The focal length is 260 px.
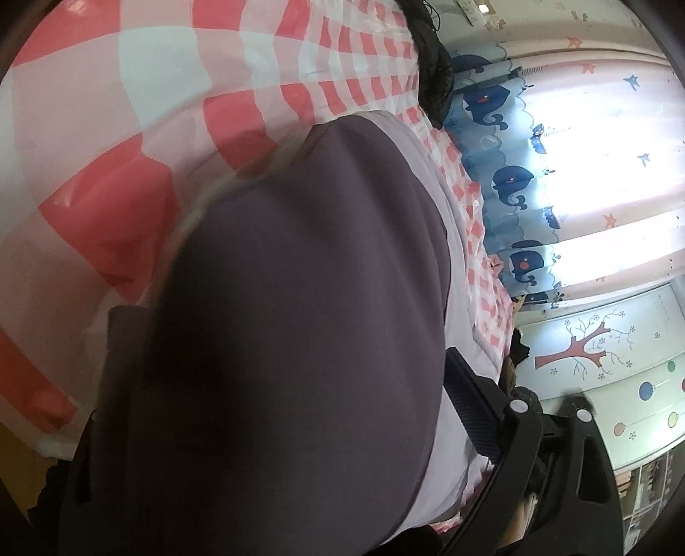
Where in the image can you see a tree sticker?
(578, 347)

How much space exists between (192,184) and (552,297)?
1.90 meters

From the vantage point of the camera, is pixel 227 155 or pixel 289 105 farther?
pixel 289 105

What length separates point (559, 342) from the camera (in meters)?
1.38

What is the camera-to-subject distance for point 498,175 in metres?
1.00

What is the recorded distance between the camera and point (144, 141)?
7.0 centimetres

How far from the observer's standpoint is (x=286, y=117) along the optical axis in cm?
18.7

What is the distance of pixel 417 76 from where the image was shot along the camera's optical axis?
0.64 meters

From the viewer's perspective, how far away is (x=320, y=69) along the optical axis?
0.25m

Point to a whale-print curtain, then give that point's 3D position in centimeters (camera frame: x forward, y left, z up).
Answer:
(513,180), at (97.7, -81.3, 46.5)

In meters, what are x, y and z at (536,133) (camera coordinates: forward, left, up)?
(0.767, -0.844, 0.630)

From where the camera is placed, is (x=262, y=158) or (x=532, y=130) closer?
(x=262, y=158)

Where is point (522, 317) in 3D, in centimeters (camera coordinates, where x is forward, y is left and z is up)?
(161.1, -136.1, -28.6)

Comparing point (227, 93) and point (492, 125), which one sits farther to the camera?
point (492, 125)

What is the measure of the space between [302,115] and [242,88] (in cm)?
9.4

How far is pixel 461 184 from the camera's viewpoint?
87.9 cm

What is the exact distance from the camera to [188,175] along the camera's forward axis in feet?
0.33

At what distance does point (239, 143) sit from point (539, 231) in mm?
1461

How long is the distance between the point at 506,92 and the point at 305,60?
100.8cm
